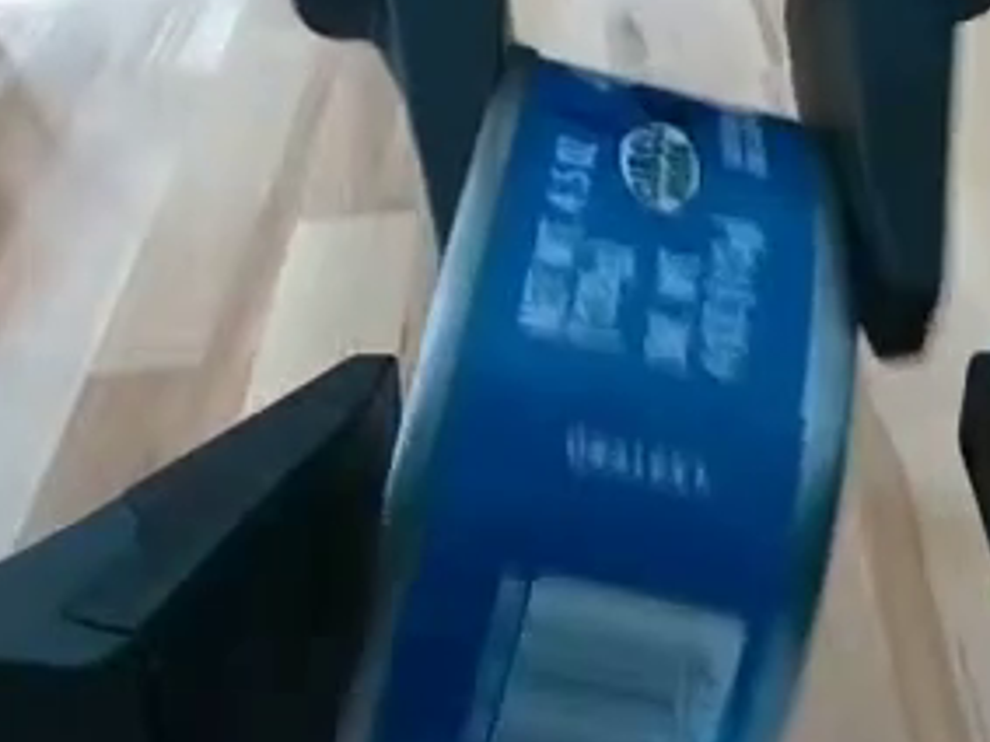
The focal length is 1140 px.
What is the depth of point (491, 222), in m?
0.088
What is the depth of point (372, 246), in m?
0.300
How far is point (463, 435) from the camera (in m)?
0.083
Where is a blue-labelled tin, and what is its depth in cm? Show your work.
Position in the image: (631, 397)
Edges: (404, 435), (832, 527)
Span in pixels = sqrt((832 - 404)^2 + (527 - 435)^2) = 438 px
Real span: about 3.3 cm
Depth = focal length * real span / span in pixels = 1140 * 3.3 / 438 = 8.6 cm
